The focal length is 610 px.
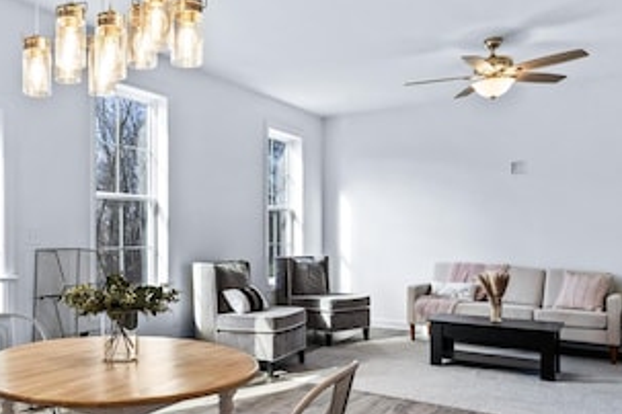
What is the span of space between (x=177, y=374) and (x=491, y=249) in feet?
19.8

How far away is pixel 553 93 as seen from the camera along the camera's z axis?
724cm

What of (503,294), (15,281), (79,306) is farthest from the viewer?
(503,294)

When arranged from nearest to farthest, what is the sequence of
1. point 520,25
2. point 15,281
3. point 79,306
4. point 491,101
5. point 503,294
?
point 79,306, point 15,281, point 520,25, point 503,294, point 491,101

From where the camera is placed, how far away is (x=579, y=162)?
712 cm

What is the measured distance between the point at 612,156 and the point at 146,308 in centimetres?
616

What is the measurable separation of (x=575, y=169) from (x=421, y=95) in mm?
1729

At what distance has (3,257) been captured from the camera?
141 inches

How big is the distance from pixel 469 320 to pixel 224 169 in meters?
2.64

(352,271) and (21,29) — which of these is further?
(352,271)

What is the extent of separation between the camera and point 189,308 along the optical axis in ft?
18.2

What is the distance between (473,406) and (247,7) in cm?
317

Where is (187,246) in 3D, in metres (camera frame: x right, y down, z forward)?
(-1.16, 0.38, 5.57)

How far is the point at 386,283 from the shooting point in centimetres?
791

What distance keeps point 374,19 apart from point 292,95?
238cm

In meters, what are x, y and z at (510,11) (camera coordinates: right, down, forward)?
(1.32, -1.36, 4.75)

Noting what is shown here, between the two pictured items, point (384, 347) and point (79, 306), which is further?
point (384, 347)

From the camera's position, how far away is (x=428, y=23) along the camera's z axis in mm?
4931

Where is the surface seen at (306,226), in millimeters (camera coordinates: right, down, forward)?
(-98, 260, 7897)

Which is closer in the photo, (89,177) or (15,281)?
(15,281)

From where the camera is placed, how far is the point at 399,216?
25.9ft

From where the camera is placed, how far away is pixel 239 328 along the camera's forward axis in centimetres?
521

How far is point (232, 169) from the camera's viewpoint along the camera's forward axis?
248 inches
